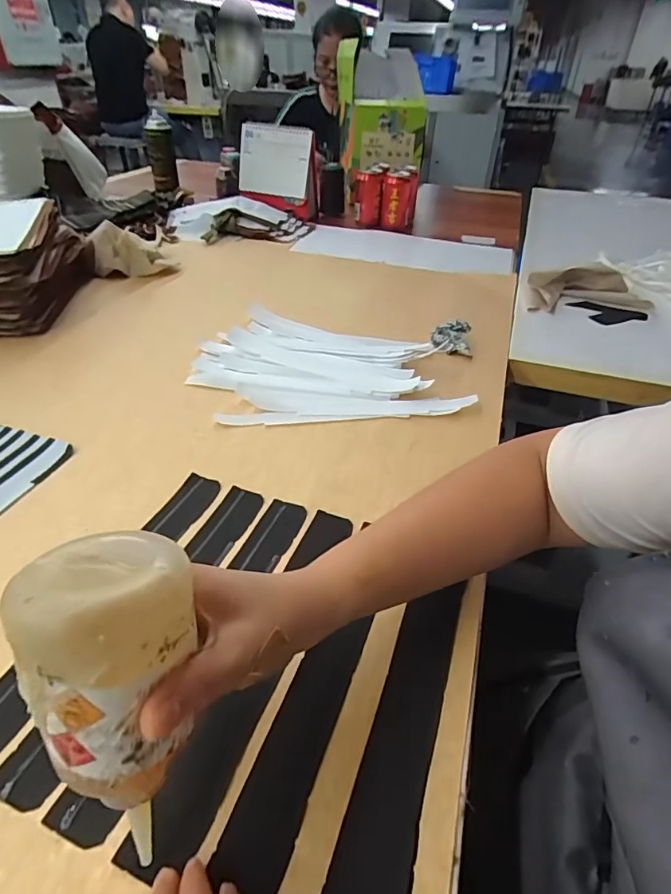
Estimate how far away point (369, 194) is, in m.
1.117
